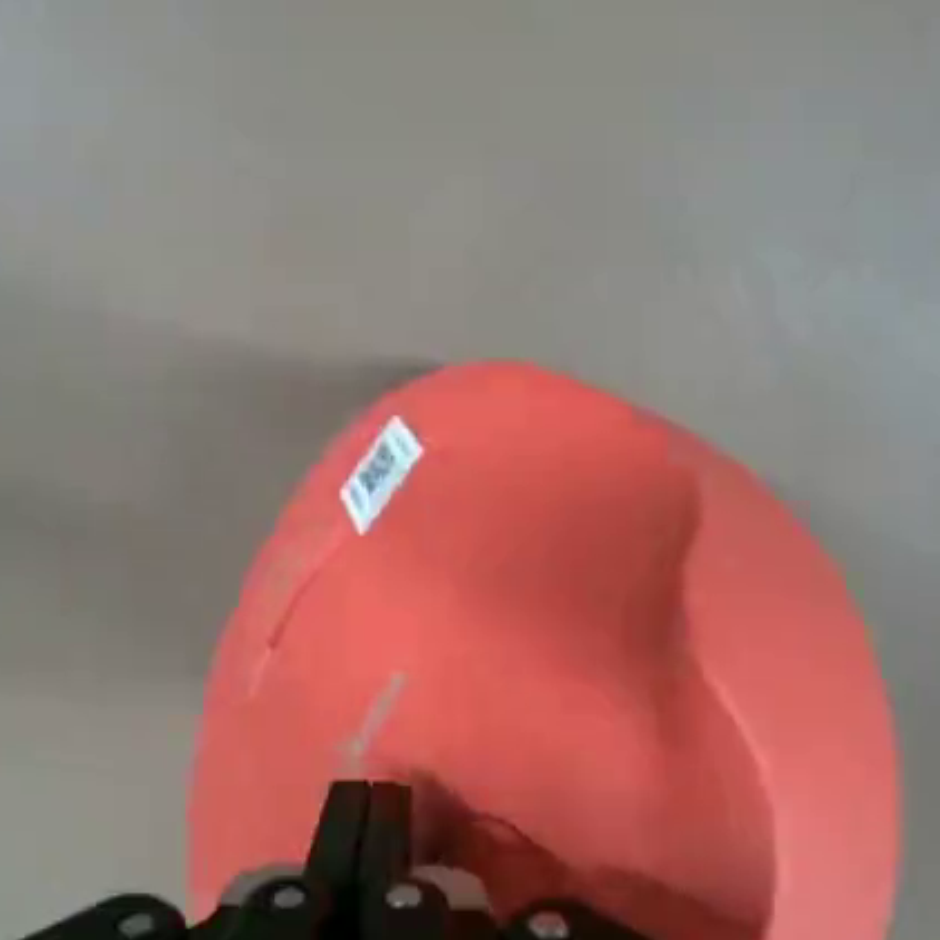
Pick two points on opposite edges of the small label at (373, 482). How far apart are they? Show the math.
True span ≈ 2.4 cm
Edge pixels: (351, 515), (410, 431)
Apparent span = √((410 − 351)² + (515 − 431)²) = 103 px
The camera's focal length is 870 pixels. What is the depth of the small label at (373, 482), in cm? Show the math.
Distance from the camera = focal length × true span / apparent span = 870 × 2.4 / 103 = 20.3 cm
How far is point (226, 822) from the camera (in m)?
0.182
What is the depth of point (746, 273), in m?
0.396
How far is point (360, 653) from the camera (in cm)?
17.5
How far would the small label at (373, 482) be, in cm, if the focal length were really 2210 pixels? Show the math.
Distance from the camera = focal length × true span / apparent span = 2210 × 2.4 / 103 = 51.5 cm
